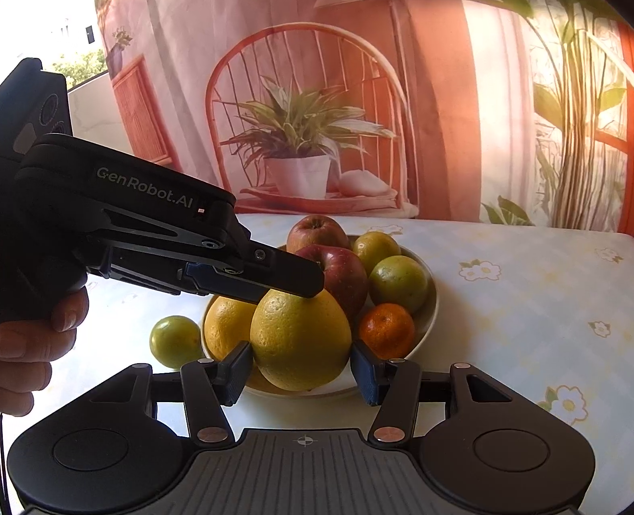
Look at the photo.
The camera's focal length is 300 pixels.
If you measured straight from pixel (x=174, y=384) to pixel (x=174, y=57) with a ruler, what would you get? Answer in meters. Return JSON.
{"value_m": 0.671}

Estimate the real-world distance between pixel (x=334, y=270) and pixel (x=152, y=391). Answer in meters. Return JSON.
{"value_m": 0.148}

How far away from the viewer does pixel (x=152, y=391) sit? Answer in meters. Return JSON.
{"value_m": 0.072}

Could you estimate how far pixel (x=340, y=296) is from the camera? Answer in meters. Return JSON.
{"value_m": 0.197}

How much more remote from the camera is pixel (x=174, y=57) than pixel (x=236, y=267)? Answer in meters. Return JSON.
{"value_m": 0.364}

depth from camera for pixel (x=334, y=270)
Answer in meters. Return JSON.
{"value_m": 0.204}

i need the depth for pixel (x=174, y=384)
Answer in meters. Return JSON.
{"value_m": 0.081}

